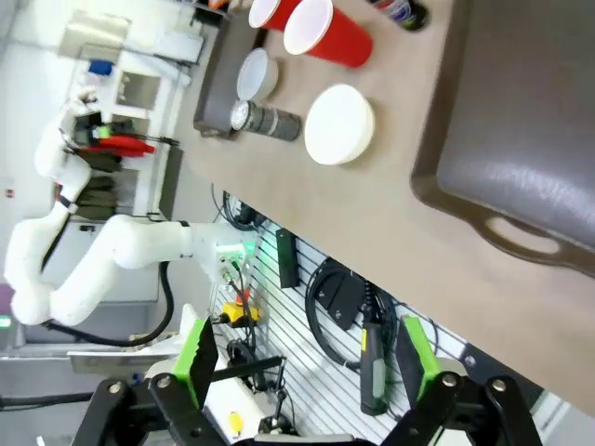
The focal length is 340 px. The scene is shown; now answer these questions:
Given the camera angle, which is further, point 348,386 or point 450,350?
point 348,386

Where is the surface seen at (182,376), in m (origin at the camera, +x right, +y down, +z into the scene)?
(-0.037, 0.047, 0.096)

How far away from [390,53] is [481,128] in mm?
190

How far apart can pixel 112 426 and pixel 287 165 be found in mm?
561

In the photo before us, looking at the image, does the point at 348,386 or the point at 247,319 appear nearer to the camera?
the point at 348,386

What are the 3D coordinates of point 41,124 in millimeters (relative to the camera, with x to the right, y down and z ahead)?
(-2665, -1094, 2650)

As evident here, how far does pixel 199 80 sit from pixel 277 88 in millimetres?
3199

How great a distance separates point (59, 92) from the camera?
2.640 metres

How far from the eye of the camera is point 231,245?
945 millimetres

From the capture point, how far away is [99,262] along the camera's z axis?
0.721 metres

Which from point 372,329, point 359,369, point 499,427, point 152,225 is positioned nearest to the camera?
point 499,427

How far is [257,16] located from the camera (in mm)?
522

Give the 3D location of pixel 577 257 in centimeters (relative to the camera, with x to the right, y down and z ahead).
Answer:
(25.0, 2.5, 22.8)

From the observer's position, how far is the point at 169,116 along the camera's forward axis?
3525 millimetres

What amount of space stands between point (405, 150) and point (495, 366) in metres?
0.334

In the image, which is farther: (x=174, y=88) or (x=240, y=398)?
(x=174, y=88)

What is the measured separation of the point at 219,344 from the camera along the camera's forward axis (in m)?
1.036

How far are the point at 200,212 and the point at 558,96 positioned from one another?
321.8 centimetres

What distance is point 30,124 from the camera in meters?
2.575

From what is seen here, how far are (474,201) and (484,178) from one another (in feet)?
0.089

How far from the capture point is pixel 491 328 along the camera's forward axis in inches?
12.13

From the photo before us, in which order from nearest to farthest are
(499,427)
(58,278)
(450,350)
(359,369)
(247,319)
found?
(499,427)
(450,350)
(359,369)
(247,319)
(58,278)

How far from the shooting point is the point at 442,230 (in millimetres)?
364
